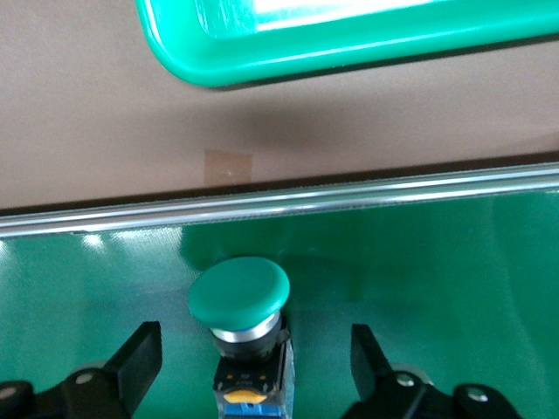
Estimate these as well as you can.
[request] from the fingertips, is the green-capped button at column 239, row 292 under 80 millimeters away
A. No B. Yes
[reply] B.
